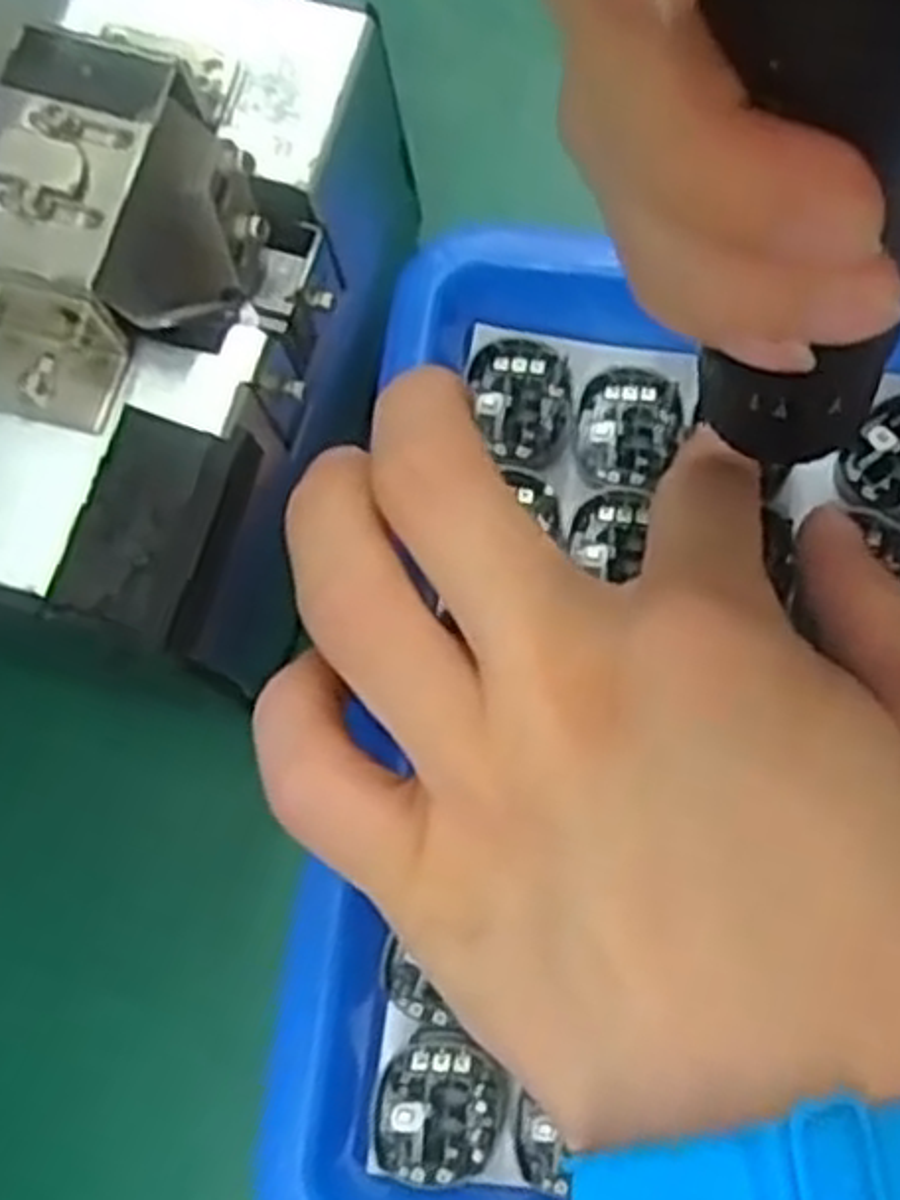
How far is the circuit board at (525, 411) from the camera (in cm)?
28.2
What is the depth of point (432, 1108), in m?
0.242
